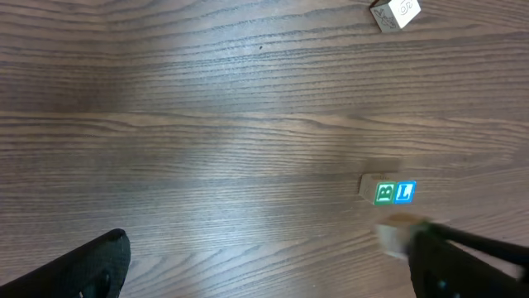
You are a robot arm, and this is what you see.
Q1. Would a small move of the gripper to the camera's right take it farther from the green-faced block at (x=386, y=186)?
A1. No

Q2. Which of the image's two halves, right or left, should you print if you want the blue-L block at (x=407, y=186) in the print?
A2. Right

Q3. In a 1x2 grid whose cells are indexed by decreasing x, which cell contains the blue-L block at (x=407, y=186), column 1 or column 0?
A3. Column 0

